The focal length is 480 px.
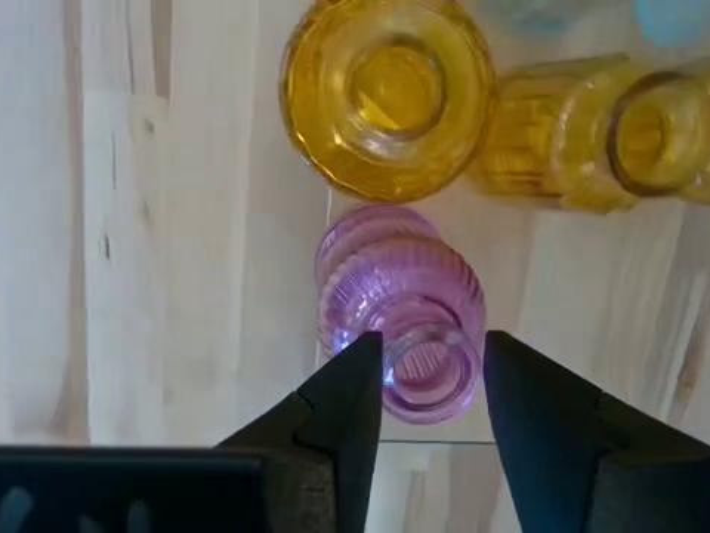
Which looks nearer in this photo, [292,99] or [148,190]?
[292,99]

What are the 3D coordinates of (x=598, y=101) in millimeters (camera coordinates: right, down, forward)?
(74, -50, 139)

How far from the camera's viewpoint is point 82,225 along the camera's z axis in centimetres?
28.2

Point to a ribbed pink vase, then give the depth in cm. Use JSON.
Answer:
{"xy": [397, 282], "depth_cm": 14.3}

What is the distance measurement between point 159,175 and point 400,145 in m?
0.183

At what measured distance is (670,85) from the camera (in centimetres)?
12.8

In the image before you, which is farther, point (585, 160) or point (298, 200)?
point (298, 200)

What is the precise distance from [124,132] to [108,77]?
0.028 metres

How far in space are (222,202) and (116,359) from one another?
118 millimetres

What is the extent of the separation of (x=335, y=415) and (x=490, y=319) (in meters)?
0.211

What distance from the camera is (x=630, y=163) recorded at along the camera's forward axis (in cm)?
13.4

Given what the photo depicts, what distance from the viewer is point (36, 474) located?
0.036 metres

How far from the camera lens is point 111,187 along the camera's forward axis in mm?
278

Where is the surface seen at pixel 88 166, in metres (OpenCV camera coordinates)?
(-0.145, -0.055, 0.275)

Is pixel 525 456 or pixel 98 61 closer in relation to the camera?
pixel 525 456

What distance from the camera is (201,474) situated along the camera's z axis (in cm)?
3.5

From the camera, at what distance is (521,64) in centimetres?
23.0

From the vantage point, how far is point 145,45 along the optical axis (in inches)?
10.26
